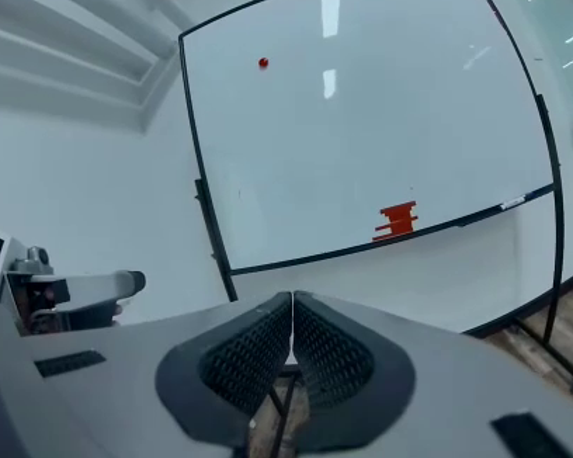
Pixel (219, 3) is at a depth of 77.2cm.
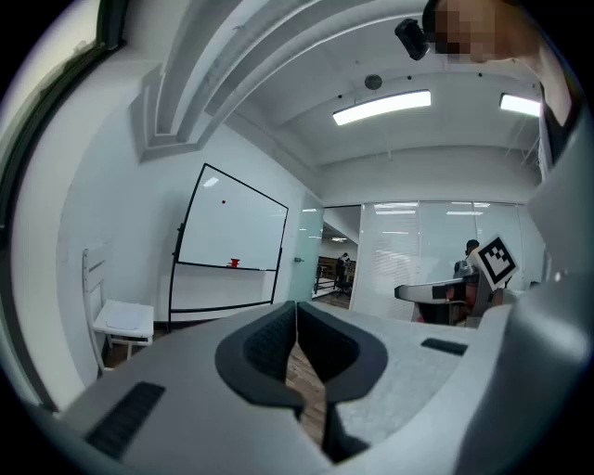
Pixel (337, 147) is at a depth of 277.1cm.
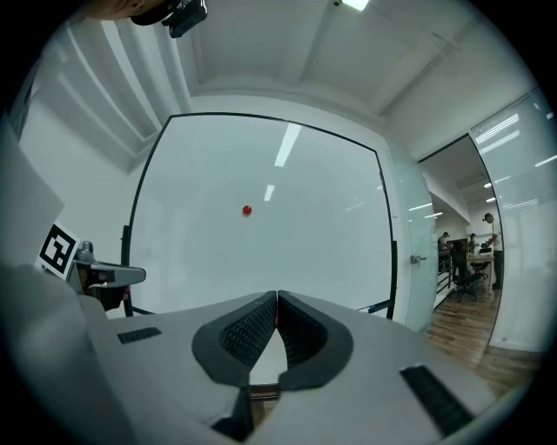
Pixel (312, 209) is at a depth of 49.4cm.
